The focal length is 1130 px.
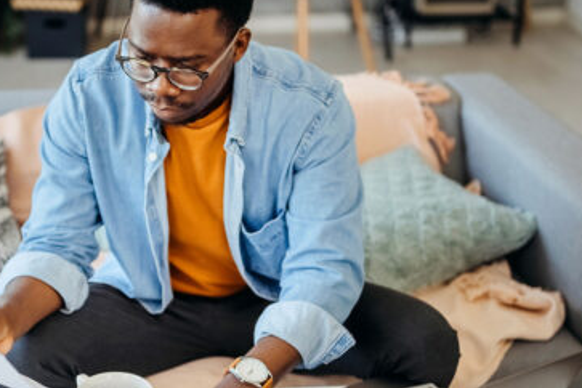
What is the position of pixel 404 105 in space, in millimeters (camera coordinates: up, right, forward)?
(188, 239, 2449)

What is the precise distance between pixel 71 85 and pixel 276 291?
46 centimetres

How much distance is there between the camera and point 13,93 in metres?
2.39

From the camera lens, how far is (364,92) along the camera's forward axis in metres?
2.47

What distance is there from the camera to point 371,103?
2439 mm

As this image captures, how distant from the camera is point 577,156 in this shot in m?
2.19

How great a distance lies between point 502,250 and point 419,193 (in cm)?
19

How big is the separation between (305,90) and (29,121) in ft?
2.60

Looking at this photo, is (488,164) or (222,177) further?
(488,164)

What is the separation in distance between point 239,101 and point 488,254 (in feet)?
2.31

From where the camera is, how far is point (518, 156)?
2.25 meters

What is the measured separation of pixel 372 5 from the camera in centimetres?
524

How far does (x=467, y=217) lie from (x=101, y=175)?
76 centimetres

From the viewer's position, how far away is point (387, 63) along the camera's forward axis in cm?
475

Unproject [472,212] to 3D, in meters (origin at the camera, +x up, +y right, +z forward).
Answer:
(-0.04, 0.34, 2.16)

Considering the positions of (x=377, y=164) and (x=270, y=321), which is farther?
(x=377, y=164)

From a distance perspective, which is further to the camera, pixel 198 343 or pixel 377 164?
pixel 377 164

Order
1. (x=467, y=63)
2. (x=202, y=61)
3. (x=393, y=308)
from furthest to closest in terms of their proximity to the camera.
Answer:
1. (x=467, y=63)
2. (x=393, y=308)
3. (x=202, y=61)

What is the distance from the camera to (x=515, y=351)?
1.99 metres

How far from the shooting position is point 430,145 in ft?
8.04

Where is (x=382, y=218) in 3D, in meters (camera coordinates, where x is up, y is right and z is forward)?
(-0.05, 0.17, 2.16)

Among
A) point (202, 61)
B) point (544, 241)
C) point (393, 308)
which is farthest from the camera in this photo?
point (544, 241)

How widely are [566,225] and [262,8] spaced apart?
130 inches
